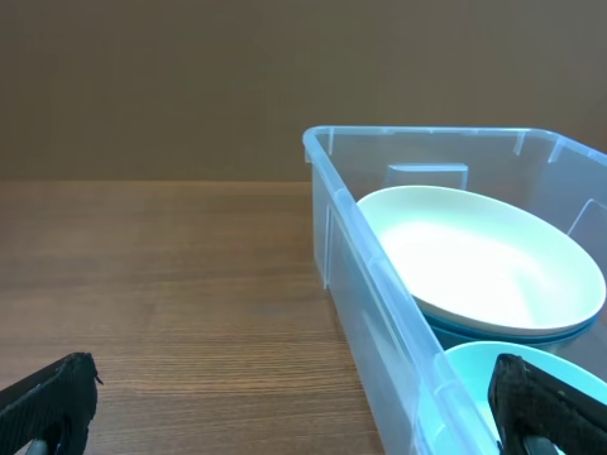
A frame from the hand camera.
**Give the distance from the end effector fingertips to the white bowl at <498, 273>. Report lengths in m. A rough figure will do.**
0.35 m

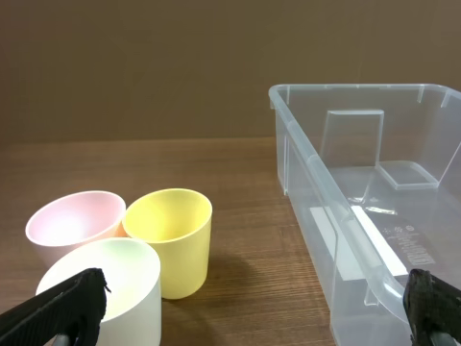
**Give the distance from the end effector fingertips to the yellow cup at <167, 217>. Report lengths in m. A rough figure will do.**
0.24 m

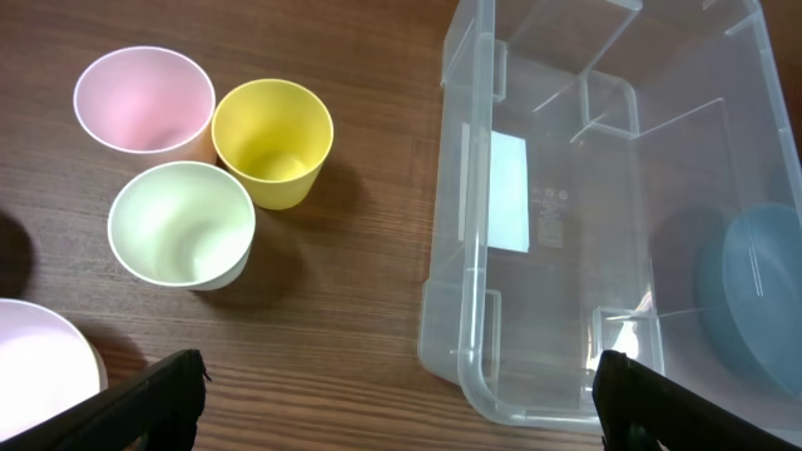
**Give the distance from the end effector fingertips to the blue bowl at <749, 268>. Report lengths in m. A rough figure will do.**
0.37 m

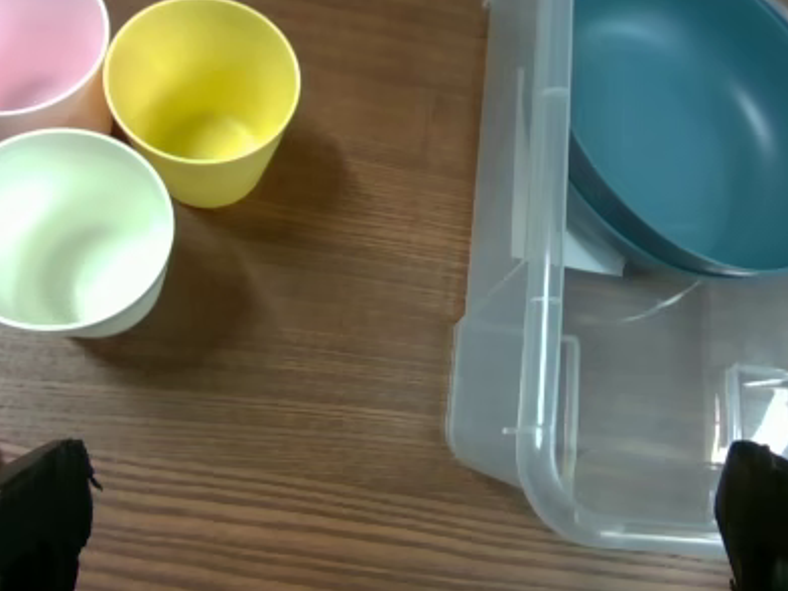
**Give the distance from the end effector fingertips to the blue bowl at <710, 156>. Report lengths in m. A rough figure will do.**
0.37 m

